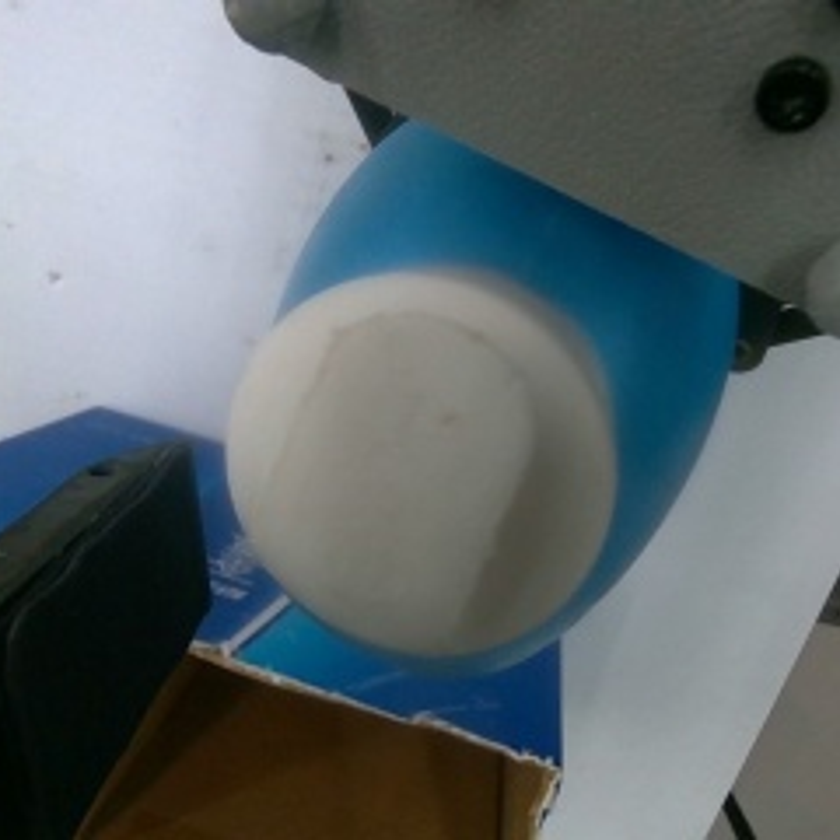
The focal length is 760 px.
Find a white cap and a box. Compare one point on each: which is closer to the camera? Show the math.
White cap: at (425, 463), depth ≈ 4.7 cm
Box: at (302, 743), depth ≈ 33.1 cm
Comparison: 4.7 < 33.1
Closer to the camera: white cap
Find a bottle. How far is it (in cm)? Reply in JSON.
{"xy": [477, 400], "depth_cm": 4.7}
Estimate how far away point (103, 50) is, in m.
0.340
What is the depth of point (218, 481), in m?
0.336
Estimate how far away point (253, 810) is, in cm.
29.2
